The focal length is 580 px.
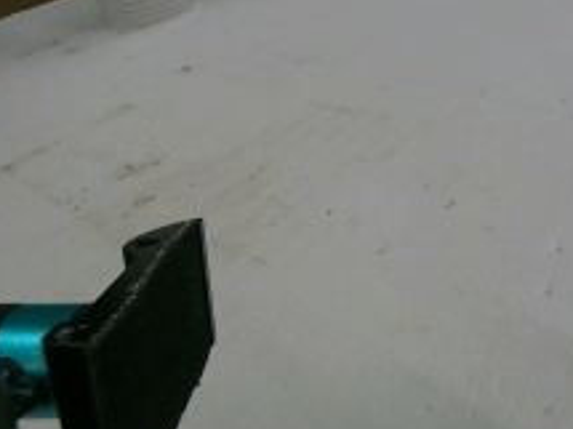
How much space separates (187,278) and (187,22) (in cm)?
38.4

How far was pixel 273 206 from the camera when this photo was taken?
0.226m

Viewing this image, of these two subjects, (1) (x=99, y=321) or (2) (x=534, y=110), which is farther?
(2) (x=534, y=110)

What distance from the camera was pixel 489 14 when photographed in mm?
341

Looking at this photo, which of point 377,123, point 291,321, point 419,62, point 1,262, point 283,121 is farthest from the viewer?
point 419,62

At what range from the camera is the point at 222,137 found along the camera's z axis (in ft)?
0.925

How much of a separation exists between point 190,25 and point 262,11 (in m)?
0.054

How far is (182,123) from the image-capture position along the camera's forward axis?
0.304 metres

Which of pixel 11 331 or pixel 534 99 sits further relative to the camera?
pixel 534 99

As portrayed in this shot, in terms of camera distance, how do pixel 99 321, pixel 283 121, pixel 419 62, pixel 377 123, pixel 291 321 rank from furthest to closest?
pixel 419 62
pixel 283 121
pixel 377 123
pixel 291 321
pixel 99 321

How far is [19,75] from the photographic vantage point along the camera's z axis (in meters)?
0.424

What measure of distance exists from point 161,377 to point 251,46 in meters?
0.320

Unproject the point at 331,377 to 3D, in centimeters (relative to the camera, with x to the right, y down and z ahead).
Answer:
(1.3, 4.4, 15.5)

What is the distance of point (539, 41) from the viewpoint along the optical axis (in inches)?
11.63

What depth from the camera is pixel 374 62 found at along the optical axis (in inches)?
12.46

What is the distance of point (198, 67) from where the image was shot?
0.363 m

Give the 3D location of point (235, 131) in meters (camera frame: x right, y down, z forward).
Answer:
(-0.023, -0.040, 0.284)

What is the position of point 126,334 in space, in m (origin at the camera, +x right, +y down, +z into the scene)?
(-0.020, 0.015, 0.075)

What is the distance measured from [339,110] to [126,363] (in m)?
0.220

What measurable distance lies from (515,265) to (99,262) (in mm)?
147

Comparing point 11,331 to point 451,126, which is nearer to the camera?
point 11,331

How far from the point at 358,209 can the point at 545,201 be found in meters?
0.066

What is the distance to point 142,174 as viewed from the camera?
27.0 cm
